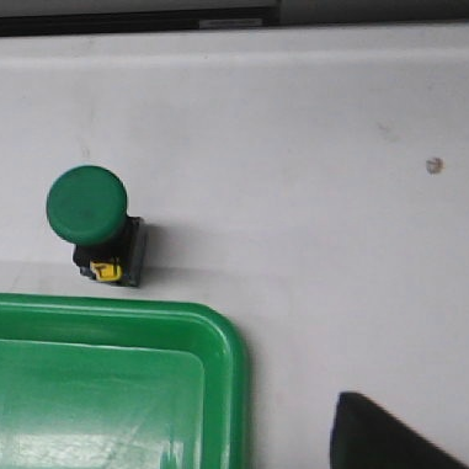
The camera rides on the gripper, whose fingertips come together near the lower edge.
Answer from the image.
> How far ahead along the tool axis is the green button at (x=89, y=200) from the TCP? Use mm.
175mm.
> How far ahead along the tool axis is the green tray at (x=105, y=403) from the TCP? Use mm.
182mm.
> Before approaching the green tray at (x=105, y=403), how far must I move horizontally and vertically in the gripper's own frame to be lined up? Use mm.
26mm left, then 104mm down.
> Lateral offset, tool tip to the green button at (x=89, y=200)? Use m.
0.031m left.
